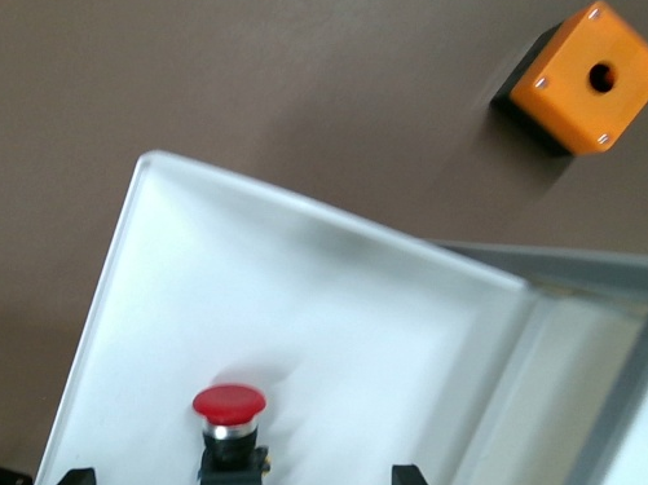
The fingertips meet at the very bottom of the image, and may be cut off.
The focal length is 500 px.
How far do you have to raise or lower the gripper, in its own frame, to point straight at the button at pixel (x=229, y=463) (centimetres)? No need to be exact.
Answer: down by 4 cm
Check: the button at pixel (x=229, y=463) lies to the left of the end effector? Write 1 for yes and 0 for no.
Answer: 1
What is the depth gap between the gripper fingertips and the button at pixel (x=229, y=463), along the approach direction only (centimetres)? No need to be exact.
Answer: ~9 cm
